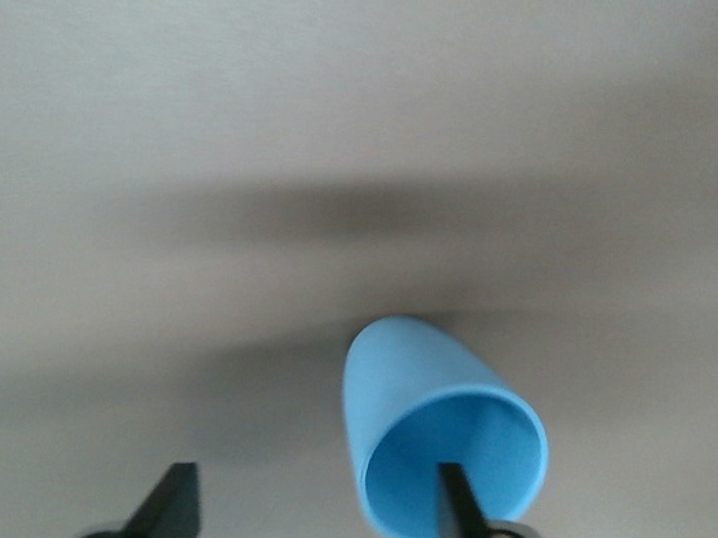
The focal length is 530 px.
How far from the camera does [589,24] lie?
0.836 ft

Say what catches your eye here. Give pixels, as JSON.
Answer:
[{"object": "cup", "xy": [435, 416]}]

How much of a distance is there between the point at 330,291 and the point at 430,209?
67 millimetres

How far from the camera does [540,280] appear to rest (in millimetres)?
294

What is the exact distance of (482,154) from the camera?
26.8 cm

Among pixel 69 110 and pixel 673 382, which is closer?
pixel 69 110

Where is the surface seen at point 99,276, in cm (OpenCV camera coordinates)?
(-12.7, 0.4, 25.7)

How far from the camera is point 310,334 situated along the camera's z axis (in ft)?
0.93

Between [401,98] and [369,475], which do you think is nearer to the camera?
[369,475]

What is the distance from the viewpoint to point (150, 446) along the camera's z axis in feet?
0.95

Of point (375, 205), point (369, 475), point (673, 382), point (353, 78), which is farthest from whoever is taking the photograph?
point (673, 382)

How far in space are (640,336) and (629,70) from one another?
15.1 cm

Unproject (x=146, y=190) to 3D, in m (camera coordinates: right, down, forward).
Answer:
(-0.100, -0.037, 0.249)

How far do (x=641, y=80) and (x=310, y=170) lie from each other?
0.558ft

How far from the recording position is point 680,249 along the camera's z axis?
0.30 meters

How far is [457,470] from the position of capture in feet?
0.48

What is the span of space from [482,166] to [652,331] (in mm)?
151

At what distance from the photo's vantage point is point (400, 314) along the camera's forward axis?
0.29 meters
